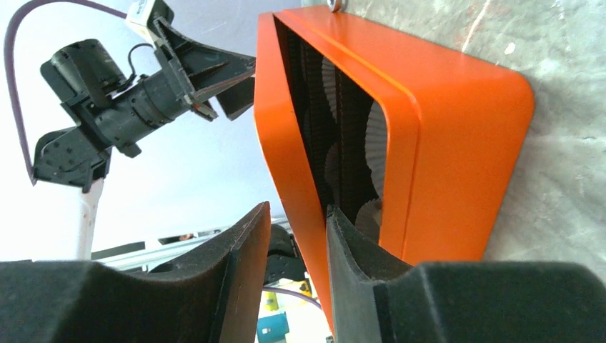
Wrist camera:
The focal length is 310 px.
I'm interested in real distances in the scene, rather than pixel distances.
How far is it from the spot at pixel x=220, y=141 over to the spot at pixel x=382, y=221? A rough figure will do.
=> roughly 587 mm
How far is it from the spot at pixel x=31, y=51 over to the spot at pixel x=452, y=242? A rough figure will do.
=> roughly 651 mm
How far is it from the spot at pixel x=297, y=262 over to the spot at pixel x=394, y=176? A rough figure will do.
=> roughly 358 mm
